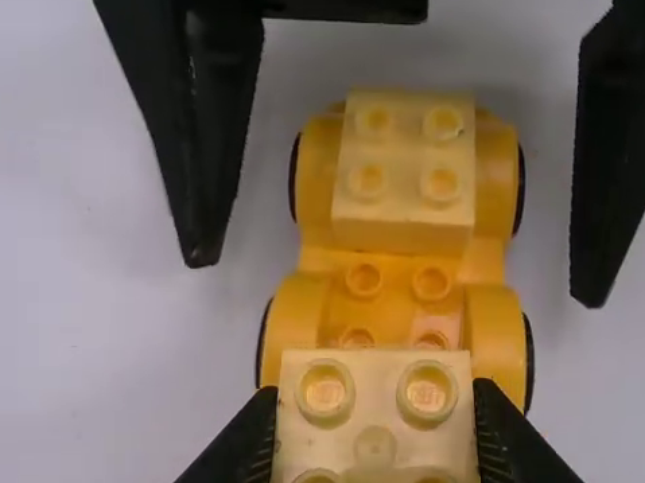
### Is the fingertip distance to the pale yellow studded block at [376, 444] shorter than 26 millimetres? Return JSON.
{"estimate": true}

